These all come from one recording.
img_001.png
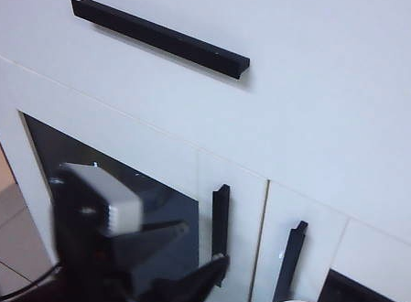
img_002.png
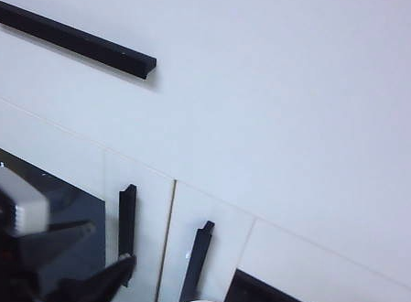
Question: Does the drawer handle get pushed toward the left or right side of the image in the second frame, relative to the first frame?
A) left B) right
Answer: A)

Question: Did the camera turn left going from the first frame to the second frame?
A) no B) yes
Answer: A)

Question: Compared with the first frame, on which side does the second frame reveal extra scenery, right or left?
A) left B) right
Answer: B)

